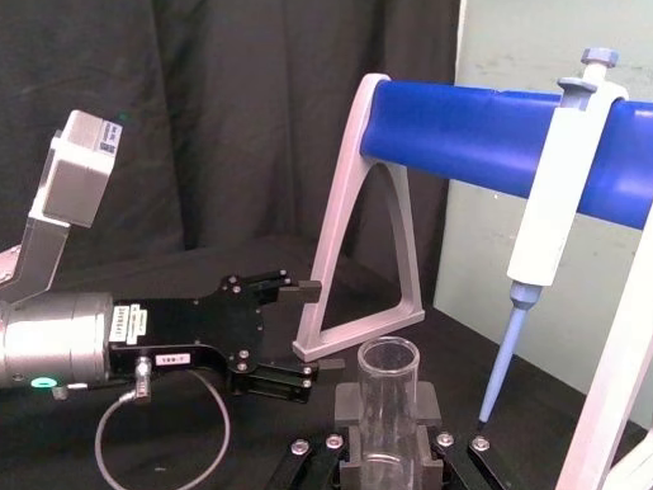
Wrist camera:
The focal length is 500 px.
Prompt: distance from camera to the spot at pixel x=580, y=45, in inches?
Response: Close to 27.1 inches.

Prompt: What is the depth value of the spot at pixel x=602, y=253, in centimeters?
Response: Its depth is about 73.7 centimeters.

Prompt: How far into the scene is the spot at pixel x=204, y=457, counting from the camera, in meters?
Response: 0.395 meters or so.

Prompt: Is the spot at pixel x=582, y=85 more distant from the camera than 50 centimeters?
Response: no

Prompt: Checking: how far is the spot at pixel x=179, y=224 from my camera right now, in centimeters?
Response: Its depth is about 78.3 centimeters.

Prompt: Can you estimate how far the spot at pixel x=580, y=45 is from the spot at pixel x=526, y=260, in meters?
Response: Straight line: 0.551 meters.

